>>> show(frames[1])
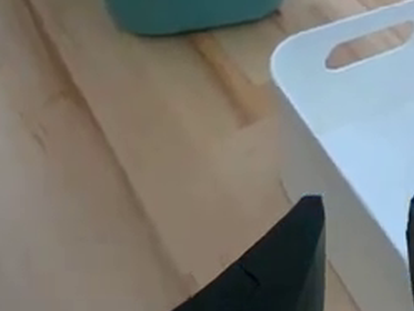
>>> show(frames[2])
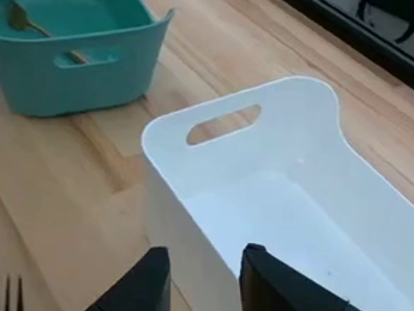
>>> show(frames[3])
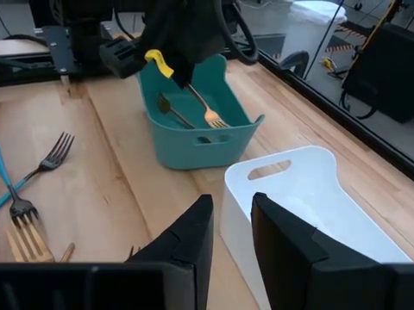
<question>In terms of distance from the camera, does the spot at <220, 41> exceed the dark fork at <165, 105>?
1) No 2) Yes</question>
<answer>1)</answer>
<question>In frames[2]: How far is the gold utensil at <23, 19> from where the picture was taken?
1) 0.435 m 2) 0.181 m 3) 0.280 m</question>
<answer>1)</answer>
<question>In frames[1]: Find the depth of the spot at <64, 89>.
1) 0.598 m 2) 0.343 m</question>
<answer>2)</answer>
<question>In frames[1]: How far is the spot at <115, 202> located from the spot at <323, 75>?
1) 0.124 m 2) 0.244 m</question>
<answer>1)</answer>
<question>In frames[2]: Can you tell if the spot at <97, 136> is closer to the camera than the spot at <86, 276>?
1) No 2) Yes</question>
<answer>1)</answer>
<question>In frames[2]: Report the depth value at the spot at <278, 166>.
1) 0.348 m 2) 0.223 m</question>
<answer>1)</answer>
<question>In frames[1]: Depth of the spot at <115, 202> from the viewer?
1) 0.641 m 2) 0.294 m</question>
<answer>2)</answer>
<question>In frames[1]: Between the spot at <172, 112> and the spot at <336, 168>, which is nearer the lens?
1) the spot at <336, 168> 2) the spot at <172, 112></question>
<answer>1)</answer>
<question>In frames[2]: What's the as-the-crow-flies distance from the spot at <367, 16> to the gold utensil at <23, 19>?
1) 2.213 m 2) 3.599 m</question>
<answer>1)</answer>
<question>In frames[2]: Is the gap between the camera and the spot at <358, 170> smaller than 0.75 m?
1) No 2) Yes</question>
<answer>2)</answer>
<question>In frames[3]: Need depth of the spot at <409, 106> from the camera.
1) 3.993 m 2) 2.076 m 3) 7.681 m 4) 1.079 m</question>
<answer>2)</answer>
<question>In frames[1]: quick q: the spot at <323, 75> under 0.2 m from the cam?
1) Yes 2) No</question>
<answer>2)</answer>
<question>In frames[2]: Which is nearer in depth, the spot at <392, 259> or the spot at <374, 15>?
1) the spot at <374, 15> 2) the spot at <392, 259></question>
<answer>2)</answer>
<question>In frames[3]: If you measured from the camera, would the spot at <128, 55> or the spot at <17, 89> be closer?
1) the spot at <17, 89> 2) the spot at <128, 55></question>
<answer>2)</answer>
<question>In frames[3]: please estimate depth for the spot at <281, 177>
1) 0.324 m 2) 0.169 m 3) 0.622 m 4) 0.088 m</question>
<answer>1)</answer>
